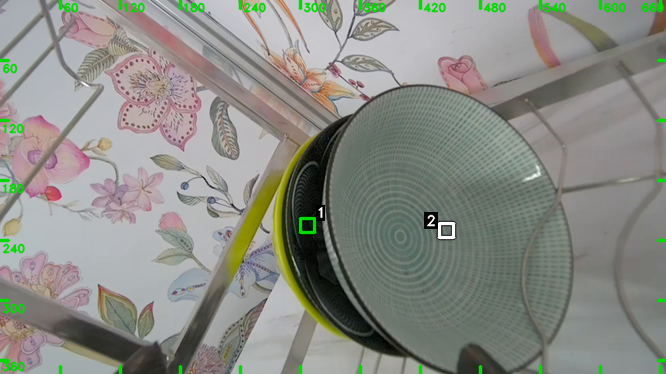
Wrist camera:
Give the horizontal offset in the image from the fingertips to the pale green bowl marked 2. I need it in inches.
Right 2.9 inches

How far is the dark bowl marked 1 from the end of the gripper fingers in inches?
Approximately 2.6 inches

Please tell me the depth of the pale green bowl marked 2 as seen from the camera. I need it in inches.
Approximately 6.7 inches

